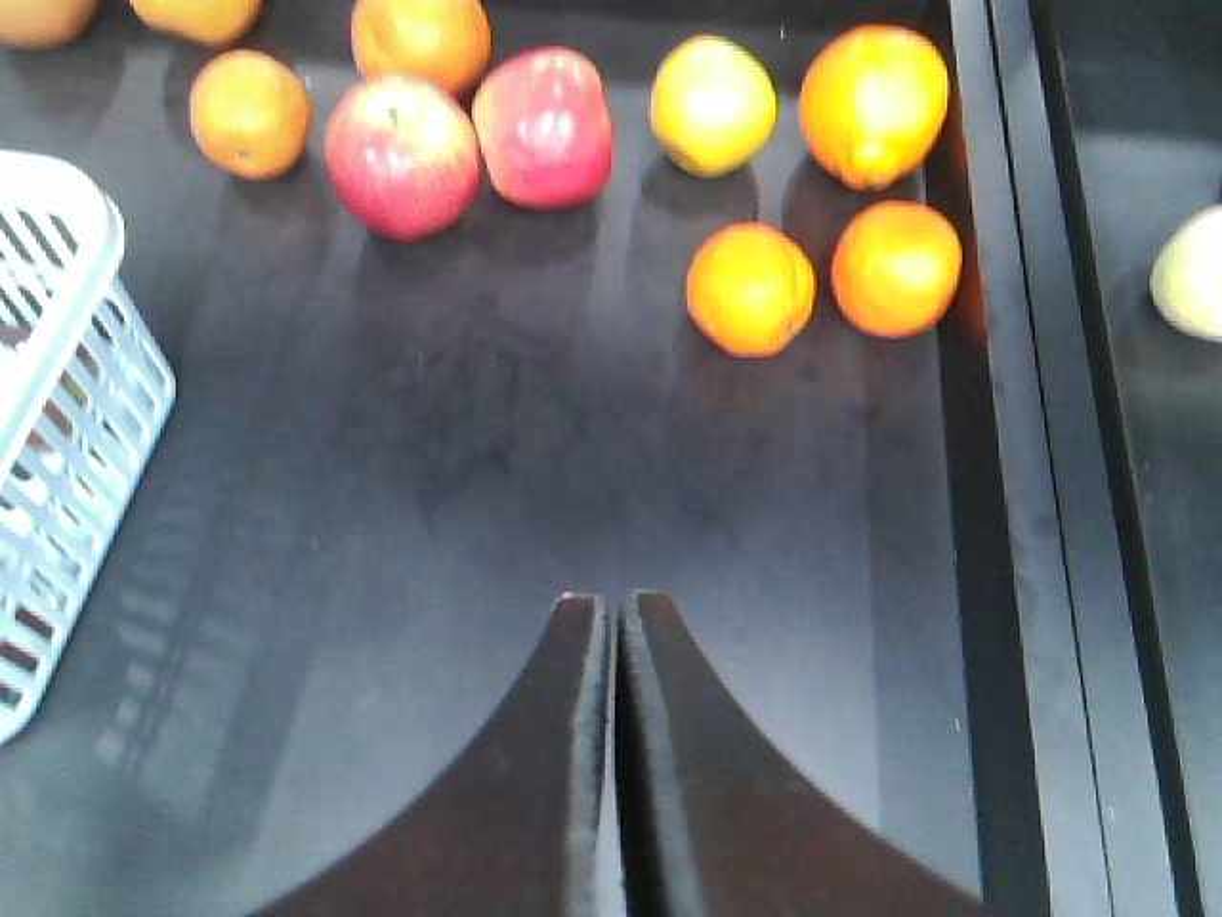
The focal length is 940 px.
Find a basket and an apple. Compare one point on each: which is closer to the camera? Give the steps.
Basket: pixel (86, 381), depth ≈ 45.2 cm
Apple: pixel (541, 113), depth ≈ 56.1 cm
Depths: 45.2 < 56.1
Answer: basket
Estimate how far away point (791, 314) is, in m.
0.536
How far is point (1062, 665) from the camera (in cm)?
42.8
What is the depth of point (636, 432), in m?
0.551
